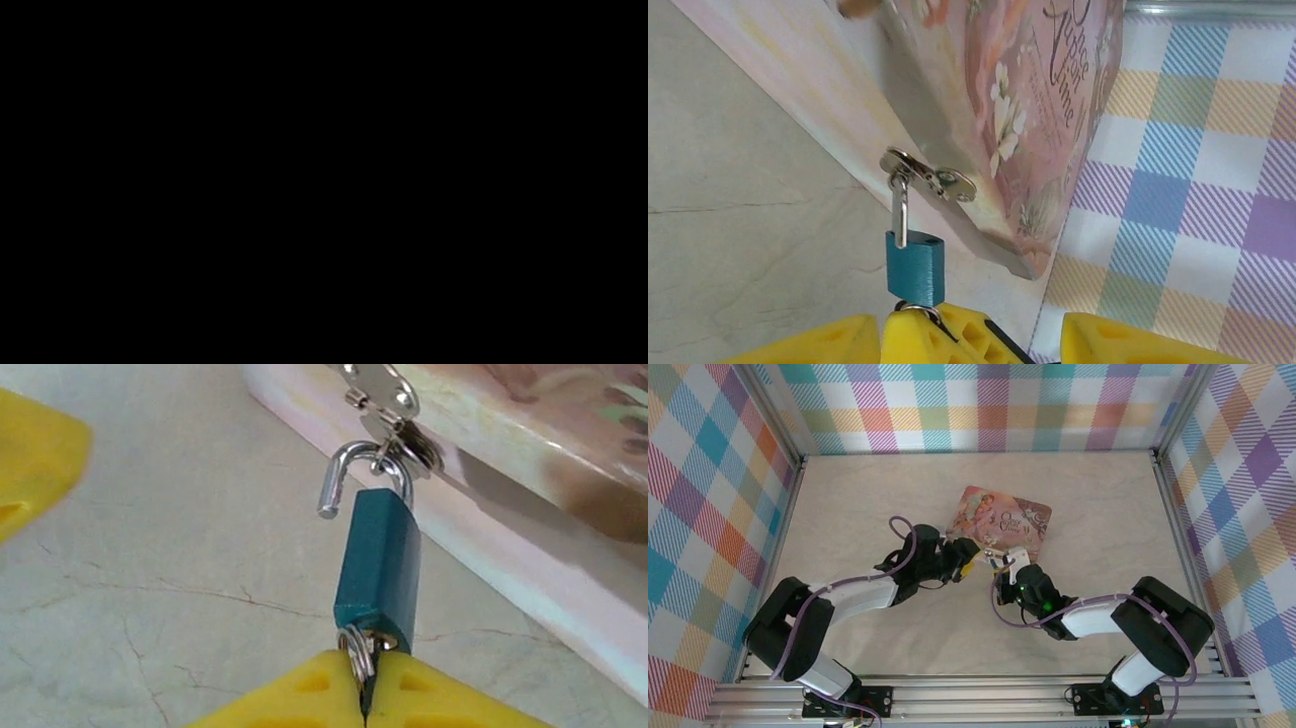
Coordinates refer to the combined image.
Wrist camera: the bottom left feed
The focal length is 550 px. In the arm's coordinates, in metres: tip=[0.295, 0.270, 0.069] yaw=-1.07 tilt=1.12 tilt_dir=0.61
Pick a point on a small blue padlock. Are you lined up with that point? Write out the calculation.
Small blue padlock: at (378, 556)
Spot straight below the gripper: (365, 686)
Offset right in the image ≈ 0.006 m
Offset up in the image ≈ 0.017 m
Image right, in the arm's axes = (cos(yaw), sin(yaw)) = (cos(-1.07), sin(-1.07)) = (0.480, -0.877)
Image up, in the arm's axes = (-sin(yaw), cos(yaw)) = (0.877, 0.480)
Move = offset right · image right + offset up · image up = 0.006 · (0.480, -0.877) + 0.017 · (0.877, 0.480) = (0.018, 0.003) m
Goal = tip + move = (0.295, 0.270) + (0.018, 0.003) = (0.313, 0.273) m
Length of the move = √(0.018² + 0.003²) = 0.018 m
Lined up (within 0.02 m)? 0.018 < 0.02, so yes
